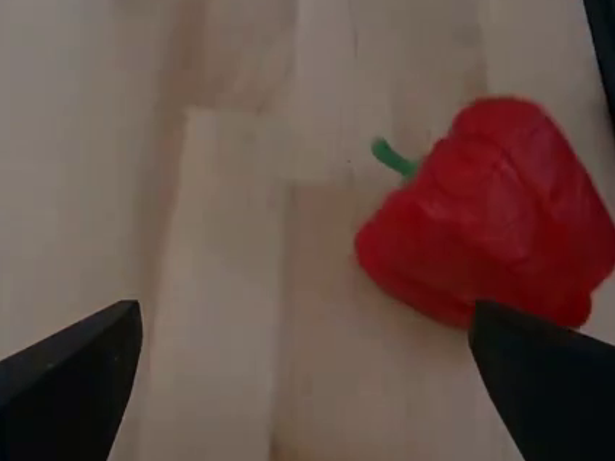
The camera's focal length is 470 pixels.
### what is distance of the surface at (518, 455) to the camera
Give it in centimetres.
17.1

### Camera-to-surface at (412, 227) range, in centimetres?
14.6

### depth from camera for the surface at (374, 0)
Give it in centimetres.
24.5

